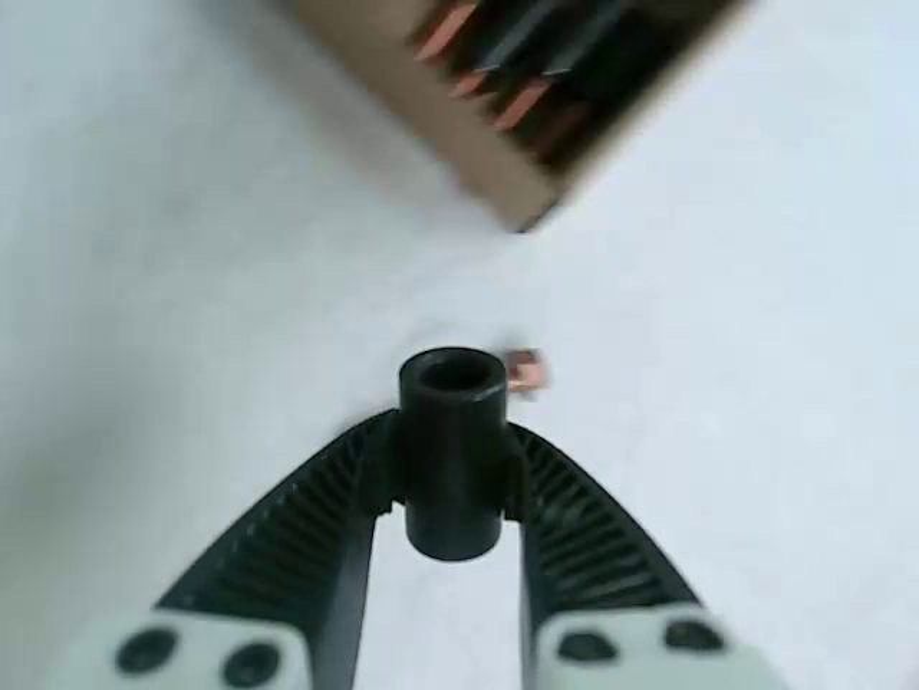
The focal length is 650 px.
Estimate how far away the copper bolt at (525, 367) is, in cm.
22.1
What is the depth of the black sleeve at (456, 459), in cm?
13.4
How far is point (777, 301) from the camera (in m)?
0.239
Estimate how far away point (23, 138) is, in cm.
20.4
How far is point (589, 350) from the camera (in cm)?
23.0
